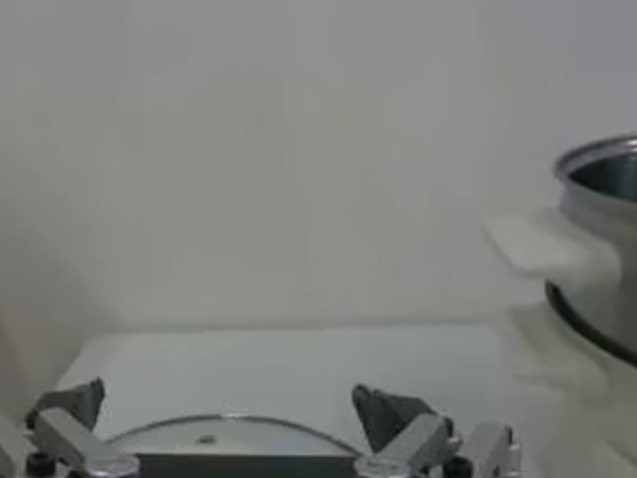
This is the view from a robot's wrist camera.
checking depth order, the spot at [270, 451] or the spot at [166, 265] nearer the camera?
the spot at [270, 451]
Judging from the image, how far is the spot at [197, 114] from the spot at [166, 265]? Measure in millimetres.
roughly 173 mm
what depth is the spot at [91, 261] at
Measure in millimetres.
roughly 706 mm
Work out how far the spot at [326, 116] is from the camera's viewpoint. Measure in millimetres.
roughly 660 mm
